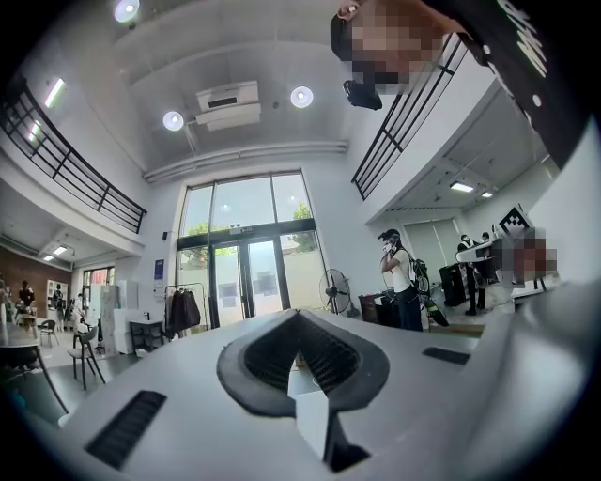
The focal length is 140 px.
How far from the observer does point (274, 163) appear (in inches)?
136.78

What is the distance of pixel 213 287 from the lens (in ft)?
8.789

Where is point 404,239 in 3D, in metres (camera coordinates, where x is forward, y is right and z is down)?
(3.058, 2.662, -0.072)

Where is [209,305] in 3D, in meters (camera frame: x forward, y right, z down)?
(2.504, -1.790, 1.309)

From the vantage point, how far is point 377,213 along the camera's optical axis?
2.700 metres

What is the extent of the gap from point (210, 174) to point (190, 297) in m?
3.043

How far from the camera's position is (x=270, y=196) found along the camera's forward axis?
3.465m

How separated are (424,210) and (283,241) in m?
4.301

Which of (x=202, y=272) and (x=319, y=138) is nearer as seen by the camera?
(x=202, y=272)

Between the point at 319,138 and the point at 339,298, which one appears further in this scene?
the point at 319,138

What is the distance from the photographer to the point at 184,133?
2.714 m

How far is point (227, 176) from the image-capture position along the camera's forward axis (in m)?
3.465

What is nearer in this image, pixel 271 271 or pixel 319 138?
pixel 271 271

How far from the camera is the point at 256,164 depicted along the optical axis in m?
3.408

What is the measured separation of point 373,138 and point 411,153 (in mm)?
1281

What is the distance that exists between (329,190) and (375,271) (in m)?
2.188

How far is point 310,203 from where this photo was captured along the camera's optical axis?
133.41 inches

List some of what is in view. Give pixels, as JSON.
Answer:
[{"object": "tall glass doors", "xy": [246, 272]}]
